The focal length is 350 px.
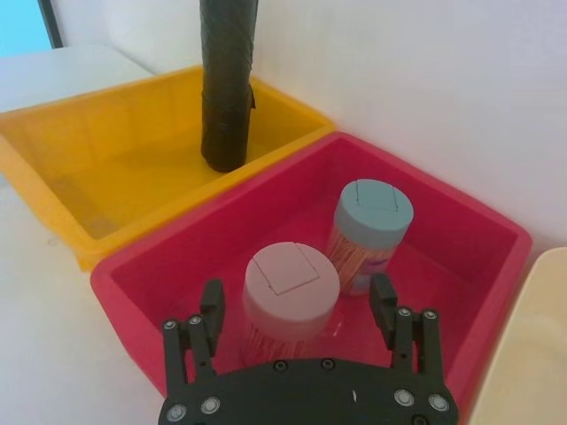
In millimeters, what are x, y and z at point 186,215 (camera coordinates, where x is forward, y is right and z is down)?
(220, -59, 2)

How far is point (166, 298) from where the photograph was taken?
237 mm

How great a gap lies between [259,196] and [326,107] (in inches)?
5.45

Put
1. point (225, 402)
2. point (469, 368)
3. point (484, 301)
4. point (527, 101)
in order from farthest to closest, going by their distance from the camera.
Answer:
point (527, 101), point (484, 301), point (469, 368), point (225, 402)

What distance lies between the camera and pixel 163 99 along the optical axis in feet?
1.190

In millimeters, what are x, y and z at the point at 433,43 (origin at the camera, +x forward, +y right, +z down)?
(251, 111, -123)

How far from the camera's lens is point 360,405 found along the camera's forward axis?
0.328ft

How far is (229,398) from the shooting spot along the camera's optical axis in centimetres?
10.4

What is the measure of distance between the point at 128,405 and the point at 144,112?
0.269m

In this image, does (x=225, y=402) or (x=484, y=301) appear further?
(x=484, y=301)

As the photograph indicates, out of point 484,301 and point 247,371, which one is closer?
point 247,371

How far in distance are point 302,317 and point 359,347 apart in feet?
0.335

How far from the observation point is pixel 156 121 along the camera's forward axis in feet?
1.213

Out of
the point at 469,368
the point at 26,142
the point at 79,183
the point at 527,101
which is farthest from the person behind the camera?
the point at 79,183

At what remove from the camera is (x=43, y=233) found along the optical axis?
285 mm

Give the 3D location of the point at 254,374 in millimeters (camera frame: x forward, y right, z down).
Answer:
(112, -8, 52)

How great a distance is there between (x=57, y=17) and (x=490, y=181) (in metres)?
0.811

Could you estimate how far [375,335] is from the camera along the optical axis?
25.0 cm

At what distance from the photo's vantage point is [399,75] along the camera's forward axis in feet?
0.921

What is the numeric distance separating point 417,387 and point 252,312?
8.7 cm

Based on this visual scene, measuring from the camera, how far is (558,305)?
256 millimetres

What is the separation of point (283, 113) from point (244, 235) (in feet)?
0.484

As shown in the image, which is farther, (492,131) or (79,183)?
(79,183)
